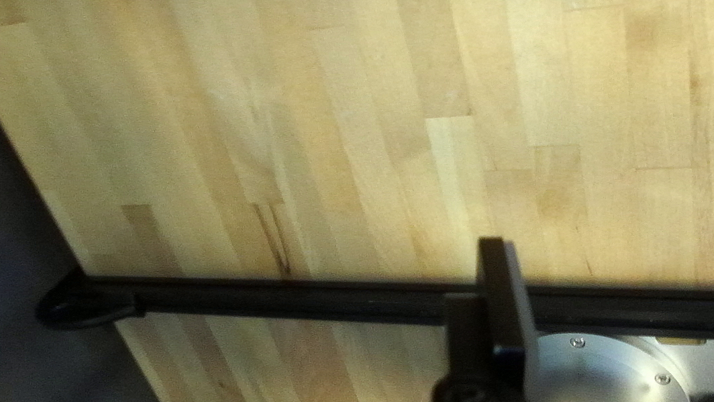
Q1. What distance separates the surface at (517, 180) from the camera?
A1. 398 millimetres

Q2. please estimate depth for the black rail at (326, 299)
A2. 487 millimetres

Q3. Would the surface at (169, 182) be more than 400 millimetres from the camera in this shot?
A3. yes

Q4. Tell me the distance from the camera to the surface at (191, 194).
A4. 507 millimetres

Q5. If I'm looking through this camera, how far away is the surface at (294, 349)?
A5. 558 millimetres

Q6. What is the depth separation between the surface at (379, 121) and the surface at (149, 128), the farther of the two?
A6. 75 millimetres

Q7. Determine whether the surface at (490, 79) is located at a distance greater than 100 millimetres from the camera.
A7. yes

